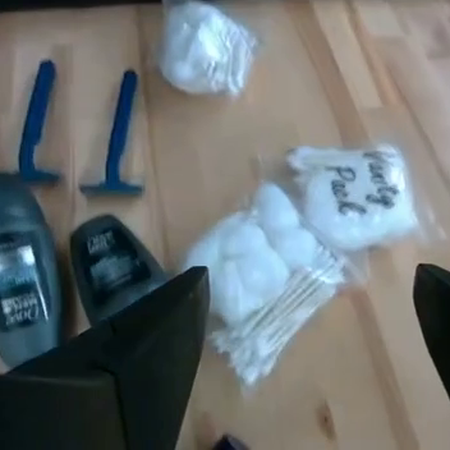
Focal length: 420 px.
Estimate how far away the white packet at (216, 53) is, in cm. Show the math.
Real size: about 7.1 cm
Endpoints: (163, 35), (251, 65)
Size in the image = sqrt((251 - 163)^2 + (65 - 35)^2) = 93 px
Depth = focal length * real size / size in the image = 420 * 7.1 / 93 = 32.1 cm
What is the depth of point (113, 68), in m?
0.335
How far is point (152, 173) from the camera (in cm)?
29.5
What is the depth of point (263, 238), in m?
0.253
